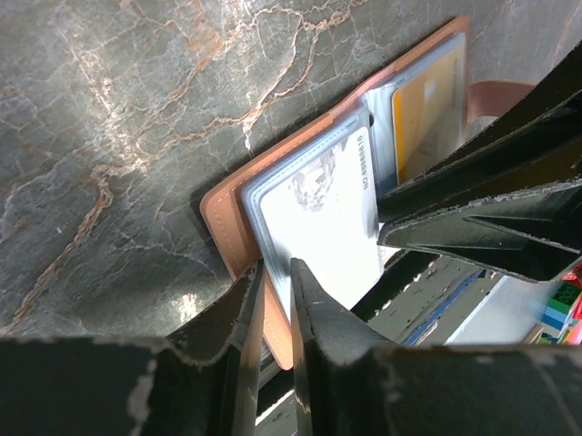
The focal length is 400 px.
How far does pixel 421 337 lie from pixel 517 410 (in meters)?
0.290

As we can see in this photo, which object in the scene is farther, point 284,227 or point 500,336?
point 500,336

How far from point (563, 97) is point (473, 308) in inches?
10.35

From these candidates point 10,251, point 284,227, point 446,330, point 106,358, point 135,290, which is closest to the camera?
point 106,358

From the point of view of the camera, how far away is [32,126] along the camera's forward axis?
8.7 cm

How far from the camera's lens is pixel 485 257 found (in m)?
0.182

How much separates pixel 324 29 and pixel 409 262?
0.175m

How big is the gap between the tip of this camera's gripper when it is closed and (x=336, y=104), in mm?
67

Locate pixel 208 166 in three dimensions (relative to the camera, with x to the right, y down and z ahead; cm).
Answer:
(-2.6, -1.6, 12.3)

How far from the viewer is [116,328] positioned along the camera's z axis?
121mm

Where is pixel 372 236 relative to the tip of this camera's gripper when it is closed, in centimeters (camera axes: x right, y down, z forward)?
(4.4, -1.0, 3.7)

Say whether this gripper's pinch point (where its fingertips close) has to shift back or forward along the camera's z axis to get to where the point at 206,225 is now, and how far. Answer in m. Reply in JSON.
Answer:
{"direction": "back", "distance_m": 0.020}

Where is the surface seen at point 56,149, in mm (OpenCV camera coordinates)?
(-56, -16, 92)

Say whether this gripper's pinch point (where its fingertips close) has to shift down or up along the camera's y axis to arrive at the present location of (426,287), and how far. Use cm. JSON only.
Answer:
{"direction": "down", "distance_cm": 3.0}

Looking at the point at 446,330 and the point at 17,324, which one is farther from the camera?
the point at 446,330

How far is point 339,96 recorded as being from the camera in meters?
0.152

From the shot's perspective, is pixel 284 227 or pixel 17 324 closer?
pixel 17 324

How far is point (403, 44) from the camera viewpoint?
0.547ft

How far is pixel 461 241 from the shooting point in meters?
0.179

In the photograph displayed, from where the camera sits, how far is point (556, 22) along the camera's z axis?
0.273 meters

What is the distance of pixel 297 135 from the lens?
0.460ft

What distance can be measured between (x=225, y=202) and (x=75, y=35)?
0.061 metres

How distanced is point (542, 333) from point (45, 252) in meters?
0.826

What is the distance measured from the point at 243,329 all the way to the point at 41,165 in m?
0.061

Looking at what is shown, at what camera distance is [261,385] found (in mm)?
197

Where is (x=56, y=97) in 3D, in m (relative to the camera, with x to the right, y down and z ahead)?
(-0.054, -0.028, 0.088)

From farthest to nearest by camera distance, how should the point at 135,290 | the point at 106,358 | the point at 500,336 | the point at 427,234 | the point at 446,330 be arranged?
the point at 500,336 → the point at 446,330 → the point at 427,234 → the point at 135,290 → the point at 106,358
